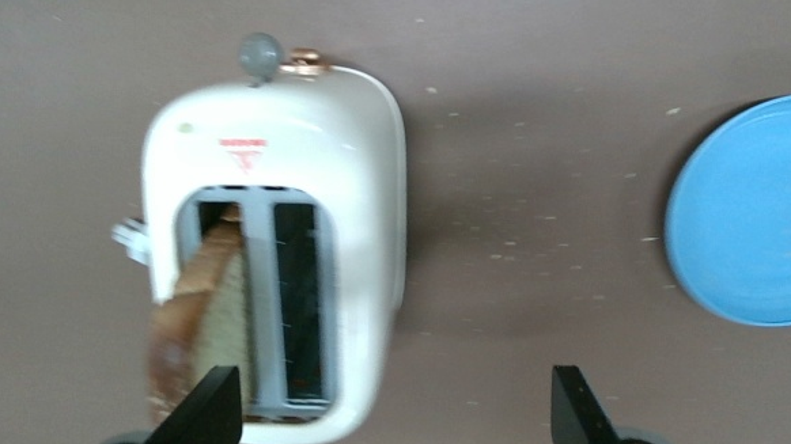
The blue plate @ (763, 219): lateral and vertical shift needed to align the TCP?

Approximately 11.4 inches right and 0.1 inches up.

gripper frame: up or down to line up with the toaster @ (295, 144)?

Go up.

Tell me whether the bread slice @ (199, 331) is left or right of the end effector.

Easy: left.

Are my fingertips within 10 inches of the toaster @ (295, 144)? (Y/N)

Y

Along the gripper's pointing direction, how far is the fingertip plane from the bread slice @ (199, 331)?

3.0 inches along the approach axis.

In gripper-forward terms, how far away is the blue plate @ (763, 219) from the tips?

The blue plate @ (763, 219): 11.0 inches.

